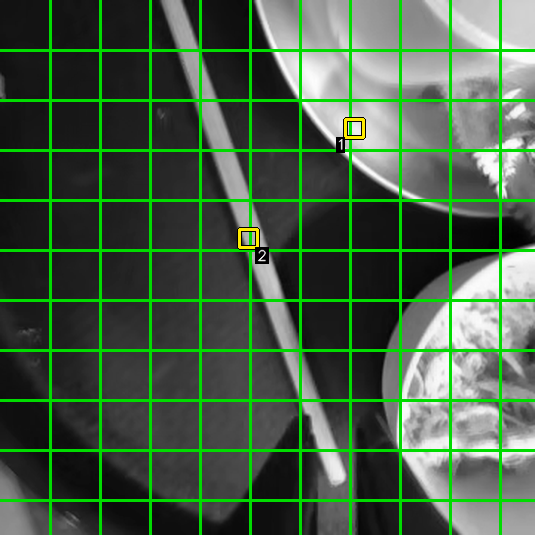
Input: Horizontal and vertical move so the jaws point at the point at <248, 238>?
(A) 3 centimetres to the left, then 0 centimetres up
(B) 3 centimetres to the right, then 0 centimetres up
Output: A
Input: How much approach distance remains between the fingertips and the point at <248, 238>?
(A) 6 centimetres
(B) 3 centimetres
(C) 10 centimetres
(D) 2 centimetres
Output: C
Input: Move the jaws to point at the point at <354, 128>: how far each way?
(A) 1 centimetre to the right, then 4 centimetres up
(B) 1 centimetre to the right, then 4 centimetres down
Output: A
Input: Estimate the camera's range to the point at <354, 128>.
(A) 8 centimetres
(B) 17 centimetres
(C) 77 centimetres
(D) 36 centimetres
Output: B
